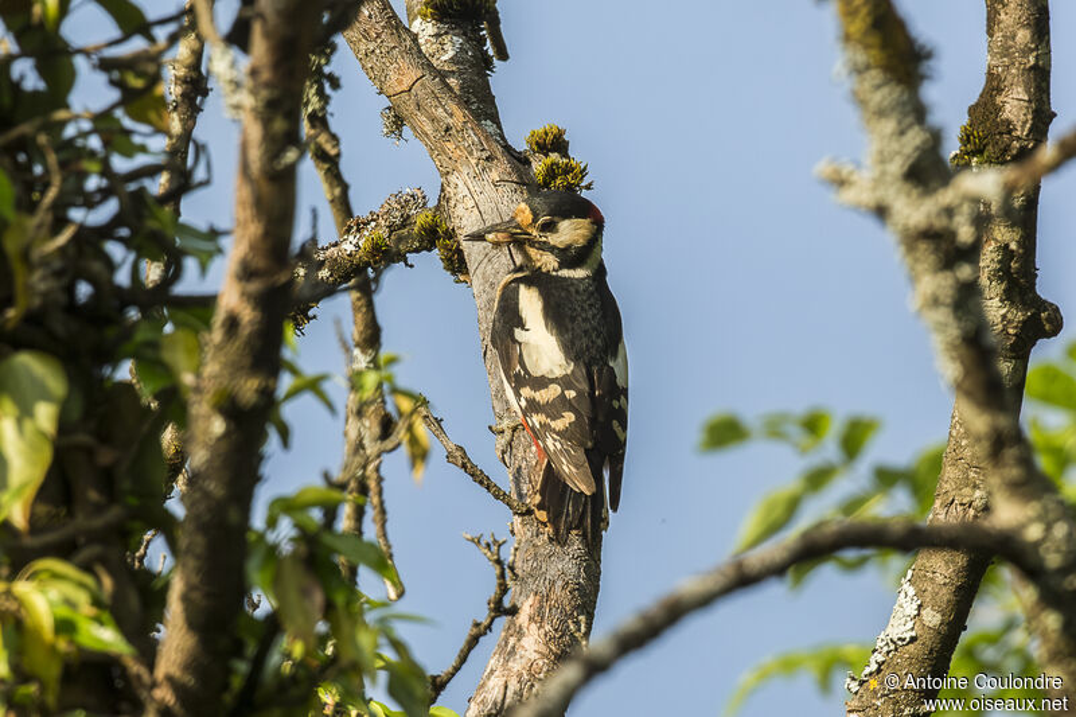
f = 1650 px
Q1. Which of the two, the twig near (x=490, y=614) or the green leaf near (x=38, y=639), is further from the camera?
A1. twig

Q2. How far does pixel (x=32, y=187) lie from the point of view of this shot (cm)? Number only.
A2. 85.5

Q3. Estimate depth: pixel (x=888, y=49). (in cm) Number only.
A3. 78.4

